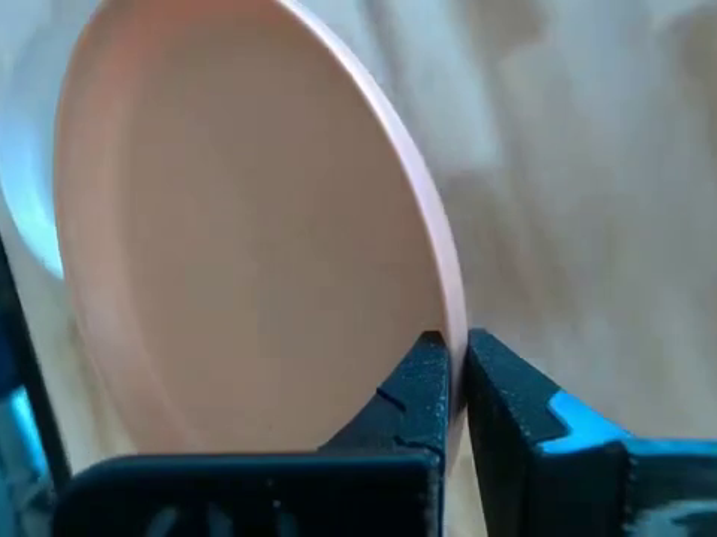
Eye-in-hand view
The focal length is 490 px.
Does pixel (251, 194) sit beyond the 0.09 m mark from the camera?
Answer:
yes
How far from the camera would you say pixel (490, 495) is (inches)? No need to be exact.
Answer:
3
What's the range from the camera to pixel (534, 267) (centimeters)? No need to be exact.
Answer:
24
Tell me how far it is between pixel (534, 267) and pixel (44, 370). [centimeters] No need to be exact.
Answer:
35
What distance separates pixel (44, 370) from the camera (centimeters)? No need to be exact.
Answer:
38
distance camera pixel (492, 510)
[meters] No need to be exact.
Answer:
0.08
